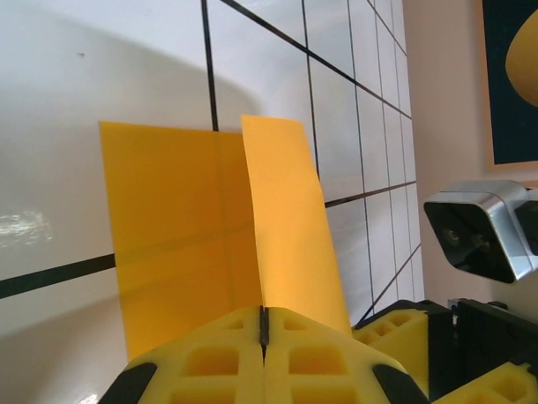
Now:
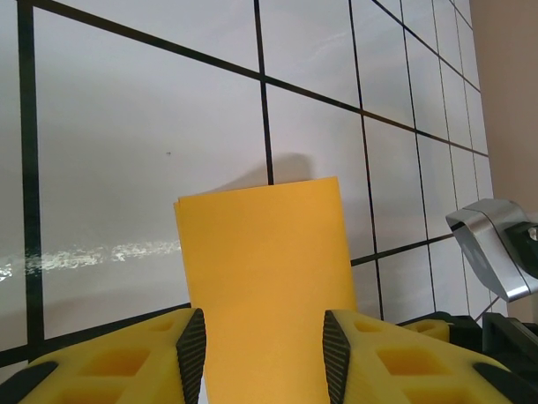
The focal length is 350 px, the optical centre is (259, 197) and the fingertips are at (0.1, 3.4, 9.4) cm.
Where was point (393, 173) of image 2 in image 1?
[336, 125]
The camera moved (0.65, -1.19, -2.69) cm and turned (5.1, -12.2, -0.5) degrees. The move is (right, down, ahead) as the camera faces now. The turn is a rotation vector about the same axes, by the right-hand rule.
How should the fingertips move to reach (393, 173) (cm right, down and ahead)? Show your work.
Same point in image 1: (336, 125)
Lens distortion: small
Corrected for the turn = (336, 125) rotated by (-5.1, 12.2, 0.5) degrees = (418, 154)
Parallax in x = 418 - 393 = 25 px
Pixels from centre = 418 - 259 = 159 px
Depth = (focal length × move right - pixels from centre × move ahead) / parallax = (350 × 0.65 - 159 × (-2.69)) / 25 = (227.5 - (-427.71)) / 25 = 655.21 / 25 = 26.2 cm
Right of the camera = (x - centre x) × depth / focal length = (393 - 259) × 26.2 / 350 = 10.0 cm
Down from the camera = (y - centre y) × depth / focal length = (173 - 197) × 26.2 / 350 = -1.8 cm
Offset = (right, down, depth) - fingertips = (10.0, -1.8, 26.2) - (0.1, 3.4, 9.4) = (9.9, -5.2, 16.8) cm
If I closed now, would that point be between the fingertips? no
